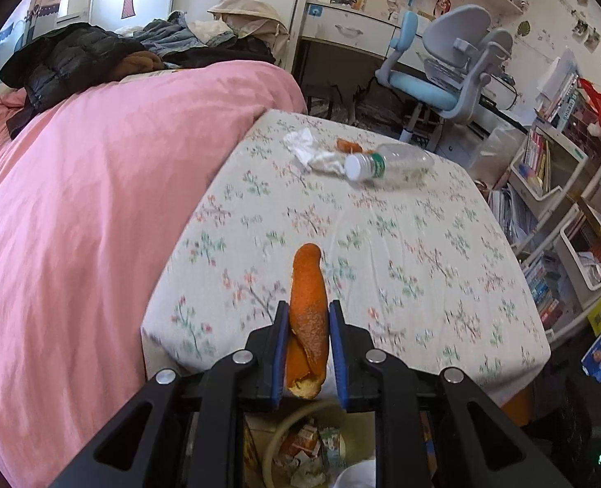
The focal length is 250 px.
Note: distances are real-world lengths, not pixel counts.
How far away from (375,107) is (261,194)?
143.9cm

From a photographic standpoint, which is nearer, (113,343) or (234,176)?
(113,343)

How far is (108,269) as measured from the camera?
170mm

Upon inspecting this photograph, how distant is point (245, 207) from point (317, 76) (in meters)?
1.610

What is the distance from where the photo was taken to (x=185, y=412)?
2.45 inches

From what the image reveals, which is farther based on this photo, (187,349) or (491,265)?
(491,265)

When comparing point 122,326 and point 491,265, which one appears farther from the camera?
point 491,265

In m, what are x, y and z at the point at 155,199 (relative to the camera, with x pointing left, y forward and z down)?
(0.154, 0.234, -0.048)

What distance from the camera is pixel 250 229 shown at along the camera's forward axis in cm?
25.7

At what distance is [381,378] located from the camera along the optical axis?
68 mm

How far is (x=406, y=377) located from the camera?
0.065 meters

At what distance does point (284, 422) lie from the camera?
27.4 centimetres

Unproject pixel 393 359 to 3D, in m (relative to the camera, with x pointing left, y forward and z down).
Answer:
(-0.031, 0.074, 0.039)

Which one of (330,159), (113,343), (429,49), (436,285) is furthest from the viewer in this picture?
(429,49)

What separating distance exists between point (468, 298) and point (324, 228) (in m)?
0.195

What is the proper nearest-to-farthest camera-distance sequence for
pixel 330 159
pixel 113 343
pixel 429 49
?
pixel 113 343 < pixel 330 159 < pixel 429 49

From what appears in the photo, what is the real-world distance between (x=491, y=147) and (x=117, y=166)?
116.5cm

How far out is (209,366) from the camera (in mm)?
171

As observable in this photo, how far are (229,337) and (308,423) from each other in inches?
15.43

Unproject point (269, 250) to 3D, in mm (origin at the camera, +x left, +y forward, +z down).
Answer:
(30, 244, 7)

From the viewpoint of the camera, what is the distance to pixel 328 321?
0.114 m

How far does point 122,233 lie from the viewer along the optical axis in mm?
193

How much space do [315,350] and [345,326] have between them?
0.058 feet
